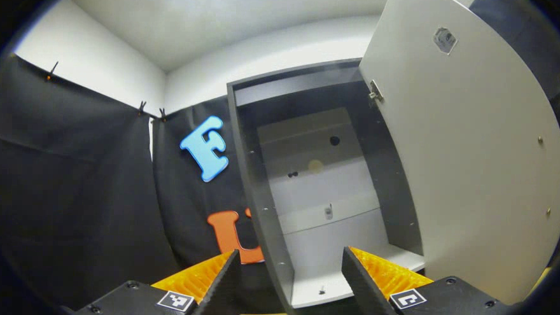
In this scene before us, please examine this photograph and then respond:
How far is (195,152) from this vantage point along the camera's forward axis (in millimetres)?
936

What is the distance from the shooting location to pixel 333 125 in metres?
0.320

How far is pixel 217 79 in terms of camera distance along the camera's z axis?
108.2cm

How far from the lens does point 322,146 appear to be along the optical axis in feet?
1.021

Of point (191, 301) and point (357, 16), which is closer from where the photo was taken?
point (191, 301)

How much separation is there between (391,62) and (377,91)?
1.92 inches

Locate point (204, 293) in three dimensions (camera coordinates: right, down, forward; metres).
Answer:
(-0.038, 0.072, 0.071)

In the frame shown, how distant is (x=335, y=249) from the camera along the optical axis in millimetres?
266

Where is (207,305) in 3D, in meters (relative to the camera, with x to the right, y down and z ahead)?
(-0.034, 0.072, 0.062)

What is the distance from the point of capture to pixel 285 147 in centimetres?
31.9

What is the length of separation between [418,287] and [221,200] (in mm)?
871

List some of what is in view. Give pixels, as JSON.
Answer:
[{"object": "white shelf", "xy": [329, 286]}, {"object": "dark cabinet", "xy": [256, 184]}]

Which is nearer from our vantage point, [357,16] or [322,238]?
[322,238]

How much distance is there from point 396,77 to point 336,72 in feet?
0.267

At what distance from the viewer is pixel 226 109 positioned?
0.982 m

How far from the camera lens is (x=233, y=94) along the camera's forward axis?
0.209 metres

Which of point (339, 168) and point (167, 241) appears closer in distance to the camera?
point (339, 168)

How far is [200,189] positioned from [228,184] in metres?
0.145
